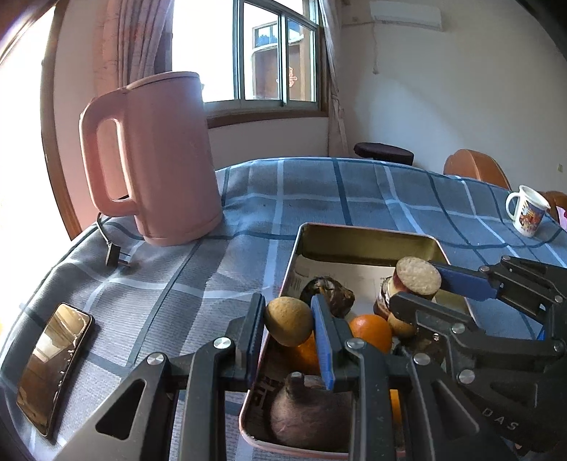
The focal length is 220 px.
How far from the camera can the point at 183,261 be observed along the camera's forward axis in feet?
0.804

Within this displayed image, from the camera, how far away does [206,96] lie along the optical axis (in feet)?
3.606

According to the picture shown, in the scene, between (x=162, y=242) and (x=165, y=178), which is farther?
(x=162, y=242)

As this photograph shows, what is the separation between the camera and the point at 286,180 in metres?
0.385

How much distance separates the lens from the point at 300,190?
0.375m

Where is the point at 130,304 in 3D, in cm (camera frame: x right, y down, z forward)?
(-15.9, 7.4, 18.2)

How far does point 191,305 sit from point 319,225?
0.149m

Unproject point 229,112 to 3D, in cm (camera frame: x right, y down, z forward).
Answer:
(-32.8, -72.6, 120.5)

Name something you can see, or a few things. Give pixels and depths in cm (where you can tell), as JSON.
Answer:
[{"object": "round tan fruit", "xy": [288, 321], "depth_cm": 10.0}, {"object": "metal tray", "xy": [367, 239], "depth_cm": 22.6}, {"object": "phone", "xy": [53, 365]}, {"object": "brown hairy fruit", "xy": [309, 421], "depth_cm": 7.2}, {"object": "white mug", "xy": [527, 214]}, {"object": "pink electric kettle", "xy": [157, 160], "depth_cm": 23.4}]

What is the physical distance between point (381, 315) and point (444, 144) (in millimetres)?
2602

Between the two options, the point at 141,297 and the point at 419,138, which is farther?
the point at 419,138

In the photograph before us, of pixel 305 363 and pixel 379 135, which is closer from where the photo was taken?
pixel 305 363

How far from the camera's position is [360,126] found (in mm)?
2353

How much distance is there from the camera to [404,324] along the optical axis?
13.4 cm

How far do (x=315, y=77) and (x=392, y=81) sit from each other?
87.9cm

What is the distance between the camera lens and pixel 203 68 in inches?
38.93

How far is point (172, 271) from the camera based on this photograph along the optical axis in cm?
22.8

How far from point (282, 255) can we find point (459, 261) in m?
0.236
